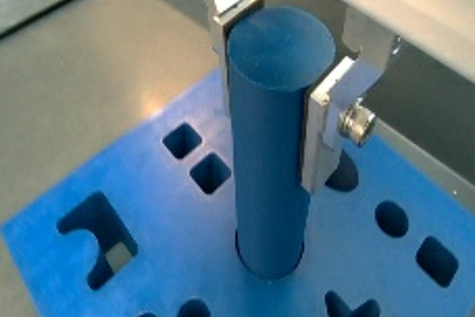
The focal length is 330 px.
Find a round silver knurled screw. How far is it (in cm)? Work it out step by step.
Position in the image: (357, 124)
Endpoints: (343, 113), (370, 132)
Span in pixels = √((370 − 343)² + (132 − 113)²) = 33 px
Physical span ≈ 1.0 cm
Distance = focal length × physical span ÷ span in pixels = 330 × 1.0 ÷ 33 = 10.0 cm
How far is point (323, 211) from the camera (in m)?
0.21
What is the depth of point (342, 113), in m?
0.11
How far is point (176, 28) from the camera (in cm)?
37.9
